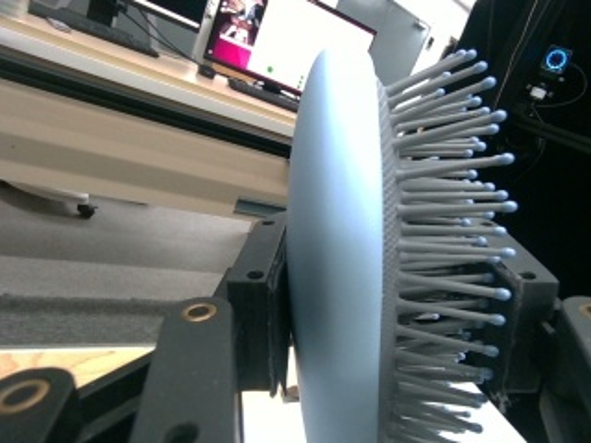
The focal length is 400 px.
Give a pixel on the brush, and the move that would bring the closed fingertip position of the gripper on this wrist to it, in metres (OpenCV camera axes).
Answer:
(338,250), offset (-0.012, -0.002, -0.039)

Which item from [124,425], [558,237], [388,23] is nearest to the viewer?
[124,425]

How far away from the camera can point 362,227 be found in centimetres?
7.2

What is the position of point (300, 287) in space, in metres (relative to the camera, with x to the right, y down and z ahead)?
(0.001, 0.013, 0.081)

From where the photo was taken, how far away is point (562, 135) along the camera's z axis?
1.109 m

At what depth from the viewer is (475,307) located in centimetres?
8.3

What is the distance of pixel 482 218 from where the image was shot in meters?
0.088

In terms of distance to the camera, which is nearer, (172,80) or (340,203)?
(340,203)

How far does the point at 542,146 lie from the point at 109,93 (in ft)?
4.047

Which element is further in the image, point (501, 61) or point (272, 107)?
point (272, 107)

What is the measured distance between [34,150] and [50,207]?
674 mm

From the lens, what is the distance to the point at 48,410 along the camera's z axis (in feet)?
0.182

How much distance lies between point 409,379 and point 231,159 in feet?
4.349

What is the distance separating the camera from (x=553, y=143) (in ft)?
3.891

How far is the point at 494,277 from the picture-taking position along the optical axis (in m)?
0.084

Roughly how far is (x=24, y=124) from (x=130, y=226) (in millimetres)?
767

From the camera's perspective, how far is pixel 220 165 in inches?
53.69

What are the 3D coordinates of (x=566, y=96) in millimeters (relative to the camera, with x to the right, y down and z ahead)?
(841, -389, 1164)
